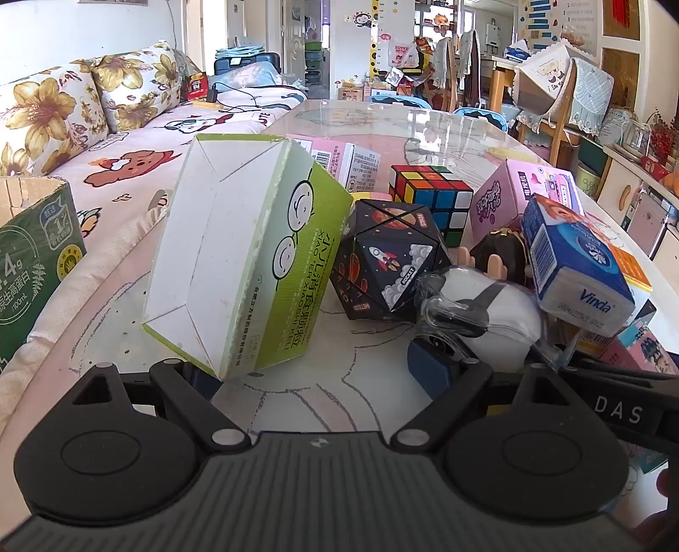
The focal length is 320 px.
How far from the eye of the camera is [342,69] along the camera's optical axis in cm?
321.9

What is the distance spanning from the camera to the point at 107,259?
0.532 feet

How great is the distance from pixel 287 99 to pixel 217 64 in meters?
0.640

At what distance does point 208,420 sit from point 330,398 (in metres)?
0.048

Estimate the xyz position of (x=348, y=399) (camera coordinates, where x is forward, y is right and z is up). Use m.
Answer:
(0.100, 0.009, -0.044)

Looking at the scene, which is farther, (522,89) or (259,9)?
(259,9)

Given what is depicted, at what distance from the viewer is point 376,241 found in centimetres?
12.4

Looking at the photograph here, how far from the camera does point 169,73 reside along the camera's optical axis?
115.6 centimetres

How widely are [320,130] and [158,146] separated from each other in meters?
0.516

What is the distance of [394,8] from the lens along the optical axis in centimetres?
263.6

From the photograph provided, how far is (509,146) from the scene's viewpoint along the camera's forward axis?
0.438m

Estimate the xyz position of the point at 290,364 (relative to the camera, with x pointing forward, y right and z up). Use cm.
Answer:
(11.2, -1.2, -3.5)

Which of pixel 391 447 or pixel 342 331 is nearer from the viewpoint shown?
pixel 391 447

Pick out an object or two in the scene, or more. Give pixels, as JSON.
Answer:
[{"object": "colour cube", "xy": [429, 195]}, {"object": "dark rocket-print puzzle block", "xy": [382, 263]}, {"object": "tilted green-and-white carton", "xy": [238, 255]}, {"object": "green cardboard box", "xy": [34, 263]}, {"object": "blue Vinda tissue pack", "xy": [582, 263]}]

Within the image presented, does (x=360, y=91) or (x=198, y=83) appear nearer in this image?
(x=198, y=83)

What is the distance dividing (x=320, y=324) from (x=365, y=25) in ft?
12.939

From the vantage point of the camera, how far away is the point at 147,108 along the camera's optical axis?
1.000 meters

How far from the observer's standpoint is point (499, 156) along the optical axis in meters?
0.369
